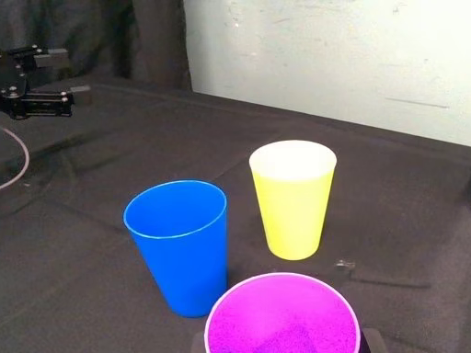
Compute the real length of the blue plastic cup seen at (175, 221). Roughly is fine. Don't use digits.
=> nine centimetres
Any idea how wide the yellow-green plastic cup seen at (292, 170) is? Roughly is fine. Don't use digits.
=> five centimetres
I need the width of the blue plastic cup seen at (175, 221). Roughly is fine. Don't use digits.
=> five centimetres
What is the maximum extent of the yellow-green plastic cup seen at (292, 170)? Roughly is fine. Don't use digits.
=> nine centimetres
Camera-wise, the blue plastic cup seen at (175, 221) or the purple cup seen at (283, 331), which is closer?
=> the purple cup
